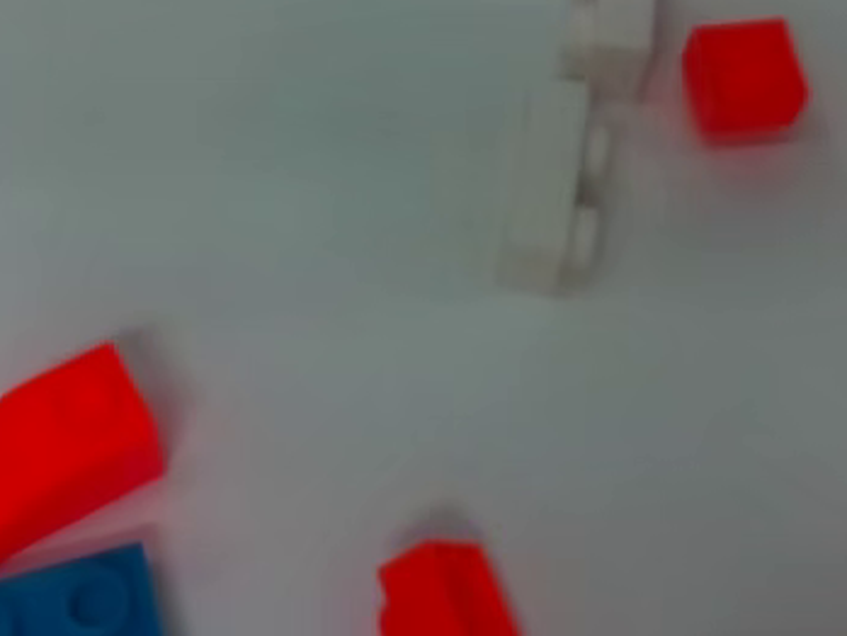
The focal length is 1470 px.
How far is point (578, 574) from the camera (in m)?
0.208
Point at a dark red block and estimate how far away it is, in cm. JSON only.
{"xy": [746, 86], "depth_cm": 23.6}
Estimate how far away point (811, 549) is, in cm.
20.9
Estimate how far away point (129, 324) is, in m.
0.228
